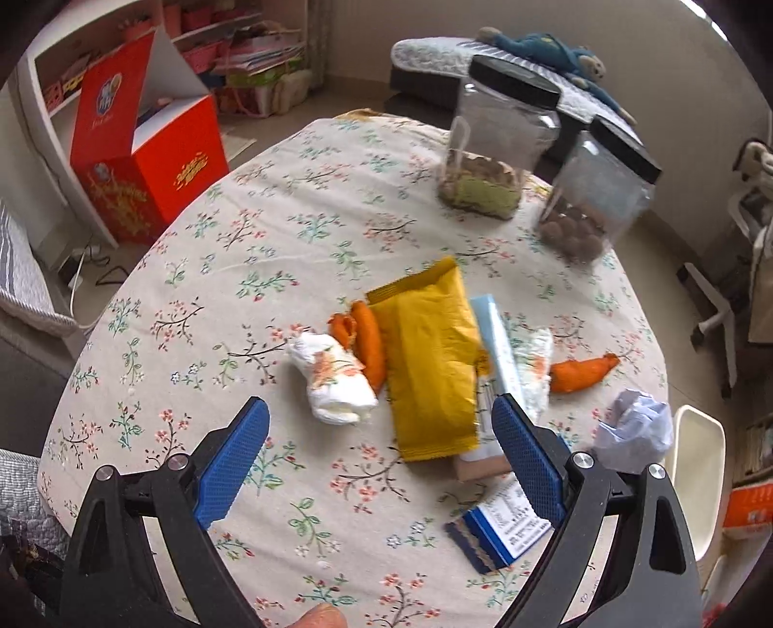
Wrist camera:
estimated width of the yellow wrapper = 68 mm
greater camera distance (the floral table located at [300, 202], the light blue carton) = The floral table
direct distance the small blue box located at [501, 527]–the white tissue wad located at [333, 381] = 147 mm
